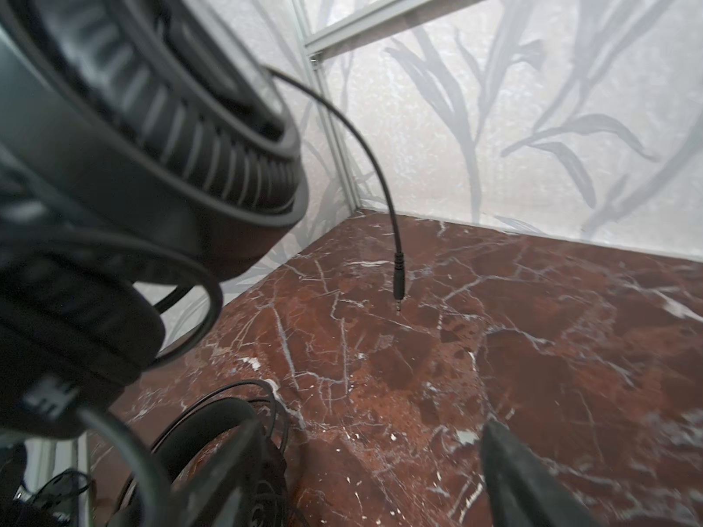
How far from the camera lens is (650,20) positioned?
33.5 centimetres

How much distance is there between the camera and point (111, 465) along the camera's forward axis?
426 millimetres

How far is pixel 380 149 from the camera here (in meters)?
0.754

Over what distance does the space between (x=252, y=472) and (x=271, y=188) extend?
82 millimetres

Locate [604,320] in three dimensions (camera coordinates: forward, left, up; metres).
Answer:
(0.353, -0.317, -0.067)

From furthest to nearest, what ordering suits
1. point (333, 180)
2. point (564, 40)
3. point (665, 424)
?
point (333, 180) > point (564, 40) > point (665, 424)

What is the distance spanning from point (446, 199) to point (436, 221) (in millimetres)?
57

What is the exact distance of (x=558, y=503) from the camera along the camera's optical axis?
59mm

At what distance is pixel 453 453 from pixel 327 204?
27.68 inches

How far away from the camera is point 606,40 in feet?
1.212

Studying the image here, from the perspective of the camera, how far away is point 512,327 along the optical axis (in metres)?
0.390

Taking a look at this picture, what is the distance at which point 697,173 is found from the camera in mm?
365

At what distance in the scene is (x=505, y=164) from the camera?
543 millimetres

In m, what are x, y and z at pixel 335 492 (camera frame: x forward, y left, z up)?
(0.305, 0.015, -0.221)

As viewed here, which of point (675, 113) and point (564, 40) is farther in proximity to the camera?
point (564, 40)

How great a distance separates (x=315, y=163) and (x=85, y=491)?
73.2cm

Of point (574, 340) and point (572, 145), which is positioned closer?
point (574, 340)

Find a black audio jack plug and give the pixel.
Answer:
(399, 283)
